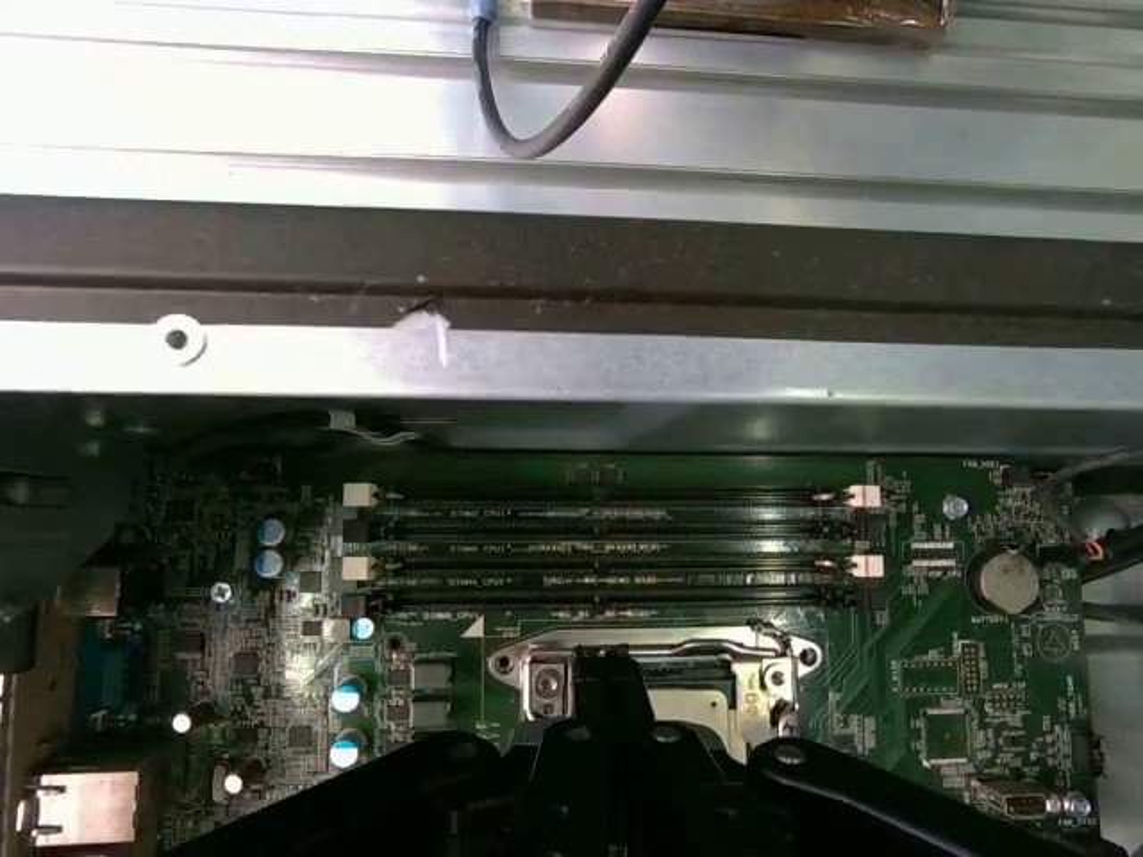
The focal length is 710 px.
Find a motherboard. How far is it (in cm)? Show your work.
Position in the image: (879, 607)
Endpoints: (82, 649), (1082, 641)
Span in the image = √((1082 − 82)² + (649 − 641)²) = 1000 px
Real span ≈ 30.9 cm
Distance = focal length × real span / span in the image = 710 × 30.9 / 1000 = 21.9 cm
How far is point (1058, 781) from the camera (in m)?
0.228
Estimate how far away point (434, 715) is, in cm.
20.5
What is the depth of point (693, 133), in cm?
26.9
